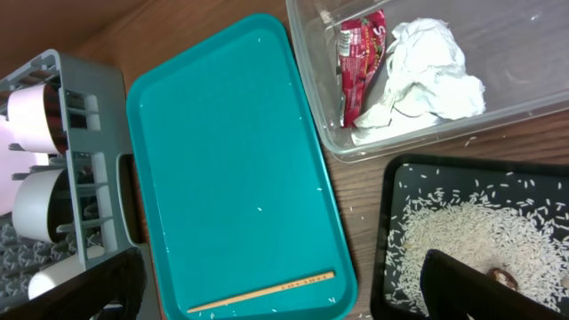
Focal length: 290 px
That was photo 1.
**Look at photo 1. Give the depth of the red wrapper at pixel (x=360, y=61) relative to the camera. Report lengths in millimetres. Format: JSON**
{"estimate_mm": 329}

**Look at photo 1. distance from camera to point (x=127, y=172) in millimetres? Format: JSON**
{"estimate_mm": 484}

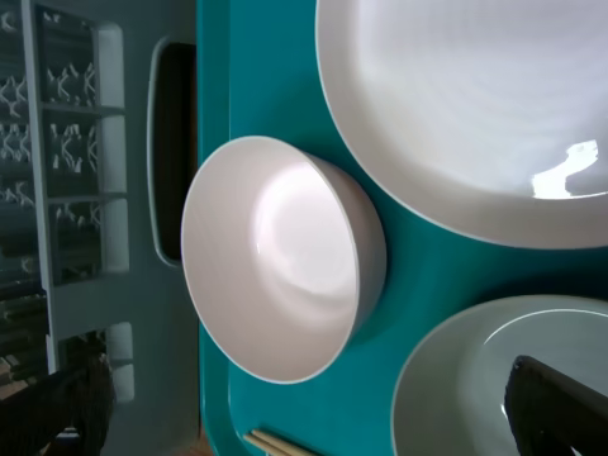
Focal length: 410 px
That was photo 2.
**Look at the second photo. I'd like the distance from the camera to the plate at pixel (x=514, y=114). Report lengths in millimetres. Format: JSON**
{"estimate_mm": 163}

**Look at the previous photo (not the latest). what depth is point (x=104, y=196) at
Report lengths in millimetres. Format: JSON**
{"estimate_mm": 438}

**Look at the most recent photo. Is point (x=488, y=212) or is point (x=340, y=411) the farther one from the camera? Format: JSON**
{"estimate": "point (x=340, y=411)"}

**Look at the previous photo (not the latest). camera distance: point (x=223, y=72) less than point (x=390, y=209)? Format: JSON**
{"estimate": false}

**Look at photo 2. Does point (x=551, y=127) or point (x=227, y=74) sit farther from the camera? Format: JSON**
{"estimate": "point (x=227, y=74)"}

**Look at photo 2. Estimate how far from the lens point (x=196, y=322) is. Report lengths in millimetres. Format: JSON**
{"estimate_mm": 324}

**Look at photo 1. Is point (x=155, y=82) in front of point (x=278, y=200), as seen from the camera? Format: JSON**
{"estimate": false}

